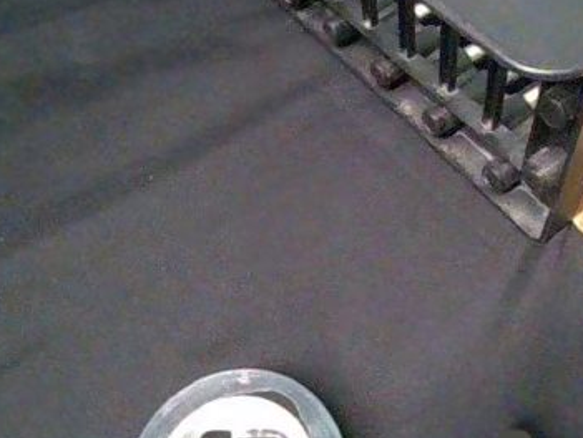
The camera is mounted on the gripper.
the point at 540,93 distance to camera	6.8 inches
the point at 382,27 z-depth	10.1 inches
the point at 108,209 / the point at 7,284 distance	1.8 inches
